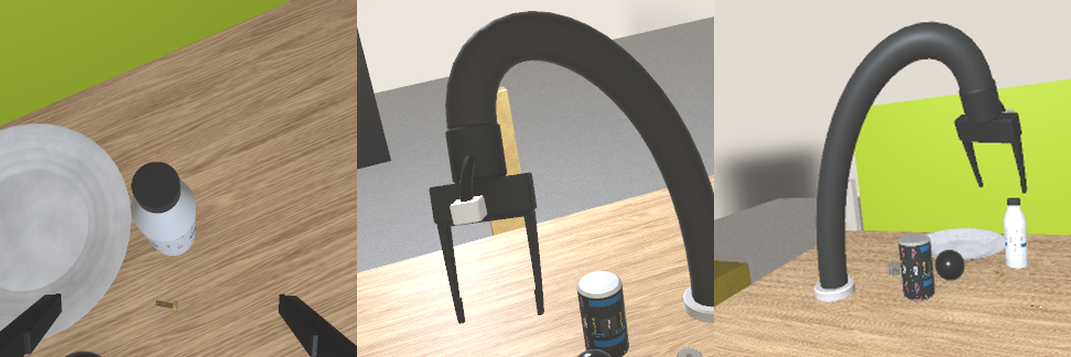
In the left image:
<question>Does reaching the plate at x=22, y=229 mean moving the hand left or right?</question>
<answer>left</answer>
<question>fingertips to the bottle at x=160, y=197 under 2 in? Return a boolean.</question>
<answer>False</answer>
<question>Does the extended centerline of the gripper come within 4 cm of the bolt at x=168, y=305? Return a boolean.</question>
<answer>False</answer>
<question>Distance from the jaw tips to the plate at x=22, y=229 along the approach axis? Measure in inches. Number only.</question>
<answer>8.5</answer>
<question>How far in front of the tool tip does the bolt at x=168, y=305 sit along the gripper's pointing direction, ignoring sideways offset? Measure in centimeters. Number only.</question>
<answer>16.8</answer>
